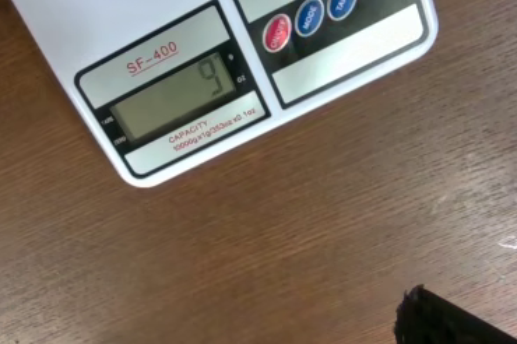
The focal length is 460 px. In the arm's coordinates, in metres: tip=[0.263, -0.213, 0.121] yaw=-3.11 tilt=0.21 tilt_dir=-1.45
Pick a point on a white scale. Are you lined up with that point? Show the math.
White scale: pixel (215, 20)
Spot straight below the gripper: (196, 161)
Gap right in the image ≈ 0.008 m
Gap up in the image ≈ 0.062 m
Image right, in the arm's axes = (cos(yaw), sin(yaw)) = (cos(-3.11), sin(-3.11)) = (-1.000, -0.032)
Image up, in the arm's axes = (-sin(yaw), cos(yaw)) = (0.032, -1.000)
Move = gap right * image right + gap up * image up = 0.008 * (-1.000, -0.032) + 0.062 * (0.032, -1.000) = (-0.006, -0.062) m
Target = tip + move = (0.263, -0.213) + (-0.006, -0.062) = (0.257, -0.275) m
Length of the move = sqrt((-0.006)^2 + (-0.062)^2) = 0.062 m
Lined up (within 0.02 m)? 0.062 >= 0.02, so no
